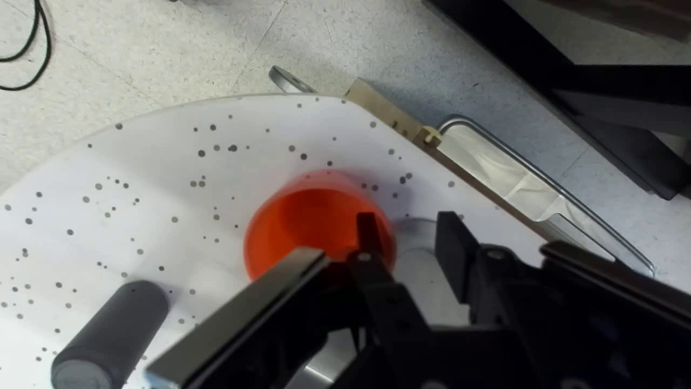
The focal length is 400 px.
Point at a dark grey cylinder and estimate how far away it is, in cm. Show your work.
Position in the image: (94, 363)
Edge pixels: (89, 321), (136, 364)
Apparent size = sqrt((136 - 89)**2 + (364 - 321)**2) = 64 px
Real size ~ 2.6 cm
Distance from the camera = focal length * real size / apparent size = 400 * 2.6 / 64 = 16.2 cm
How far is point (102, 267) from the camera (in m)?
0.196
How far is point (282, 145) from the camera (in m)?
0.177
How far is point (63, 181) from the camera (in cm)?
18.1
